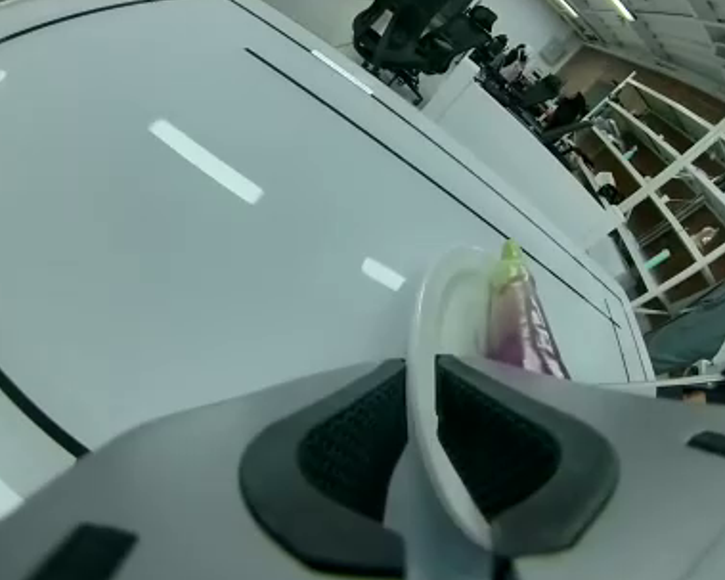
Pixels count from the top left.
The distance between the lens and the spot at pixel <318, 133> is 20.5 centimetres.
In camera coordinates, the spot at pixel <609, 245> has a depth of 203.3 centimetres.
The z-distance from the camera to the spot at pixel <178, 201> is 13.2 centimetres.
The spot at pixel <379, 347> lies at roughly 15.6 centimetres from the camera.
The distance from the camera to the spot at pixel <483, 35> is 176.8 centimetres.
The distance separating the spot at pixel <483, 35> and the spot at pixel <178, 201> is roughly 296.1 centimetres.
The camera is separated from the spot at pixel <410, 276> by 18.7 centimetres.
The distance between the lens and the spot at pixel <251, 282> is 13.8 centimetres.
